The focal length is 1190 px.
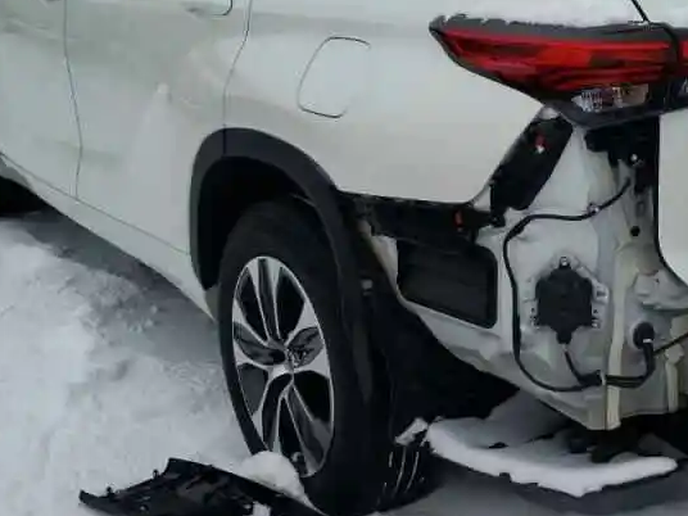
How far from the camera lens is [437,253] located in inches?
101

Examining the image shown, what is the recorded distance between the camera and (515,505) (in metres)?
3.23

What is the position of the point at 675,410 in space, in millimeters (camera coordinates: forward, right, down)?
(2418, 679, 315)

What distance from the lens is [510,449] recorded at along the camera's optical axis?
104 inches

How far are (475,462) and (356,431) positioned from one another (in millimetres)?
354

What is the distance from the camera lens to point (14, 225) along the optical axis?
5601mm

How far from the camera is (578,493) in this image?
8.05ft

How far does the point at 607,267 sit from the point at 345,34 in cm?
85

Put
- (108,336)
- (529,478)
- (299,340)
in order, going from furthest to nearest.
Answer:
(108,336) > (299,340) > (529,478)

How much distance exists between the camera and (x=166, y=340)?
14.2 feet

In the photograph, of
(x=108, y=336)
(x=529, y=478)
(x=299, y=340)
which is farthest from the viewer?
(x=108, y=336)

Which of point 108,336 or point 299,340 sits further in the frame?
point 108,336

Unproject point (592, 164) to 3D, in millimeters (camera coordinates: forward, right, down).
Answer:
(2231, 472, -175)

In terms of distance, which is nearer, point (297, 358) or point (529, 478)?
point (529, 478)

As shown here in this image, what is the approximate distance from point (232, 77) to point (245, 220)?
14.9 inches

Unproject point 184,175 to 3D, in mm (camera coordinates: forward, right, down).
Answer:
(3432, -444, -236)

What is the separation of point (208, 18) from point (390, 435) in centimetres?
121

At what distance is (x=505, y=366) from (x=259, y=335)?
37.2 inches

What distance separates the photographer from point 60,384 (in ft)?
13.1

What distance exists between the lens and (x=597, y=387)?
2373mm

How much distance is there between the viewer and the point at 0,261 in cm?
510

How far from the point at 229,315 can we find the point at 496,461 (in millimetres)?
1022
